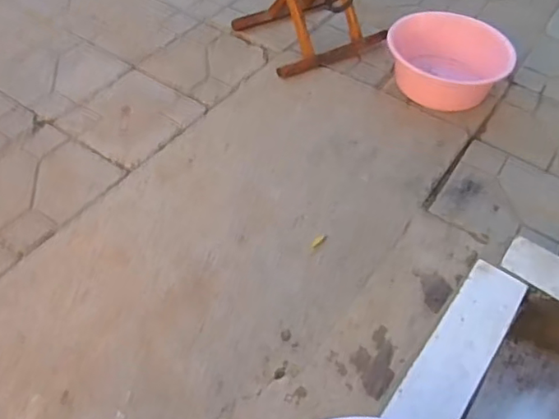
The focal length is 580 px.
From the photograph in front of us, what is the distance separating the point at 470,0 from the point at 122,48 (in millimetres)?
969

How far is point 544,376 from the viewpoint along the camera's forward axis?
0.903 meters

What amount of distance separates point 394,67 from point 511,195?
0.425 meters

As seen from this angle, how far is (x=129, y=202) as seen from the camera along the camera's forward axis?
1.074 m

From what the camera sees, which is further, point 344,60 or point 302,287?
point 344,60

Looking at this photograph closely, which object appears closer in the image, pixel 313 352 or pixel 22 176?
pixel 313 352

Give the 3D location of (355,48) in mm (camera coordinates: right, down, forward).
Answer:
(190, -403, 1414)

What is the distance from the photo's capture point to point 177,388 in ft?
2.852

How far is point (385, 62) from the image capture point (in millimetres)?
1387

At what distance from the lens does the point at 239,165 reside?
3.737ft

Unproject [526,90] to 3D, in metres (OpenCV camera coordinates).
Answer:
(0.594, -0.286, 1.365)

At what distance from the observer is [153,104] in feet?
4.132

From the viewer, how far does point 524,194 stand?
3.743 ft

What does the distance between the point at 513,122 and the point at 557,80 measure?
0.229 m

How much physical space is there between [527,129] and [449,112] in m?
0.174

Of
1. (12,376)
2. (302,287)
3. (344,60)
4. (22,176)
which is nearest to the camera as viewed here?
(12,376)

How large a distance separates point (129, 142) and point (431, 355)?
2.370 feet

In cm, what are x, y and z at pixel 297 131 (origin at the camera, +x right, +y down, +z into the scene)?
(3.8, -16.6, 121.2)

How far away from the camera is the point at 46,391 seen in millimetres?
853

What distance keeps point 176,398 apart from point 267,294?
0.209 metres

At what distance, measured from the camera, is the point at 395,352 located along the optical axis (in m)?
0.917

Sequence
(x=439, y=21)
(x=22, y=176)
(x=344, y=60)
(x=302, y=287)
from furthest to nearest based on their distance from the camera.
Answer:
(x=344, y=60)
(x=439, y=21)
(x=22, y=176)
(x=302, y=287)
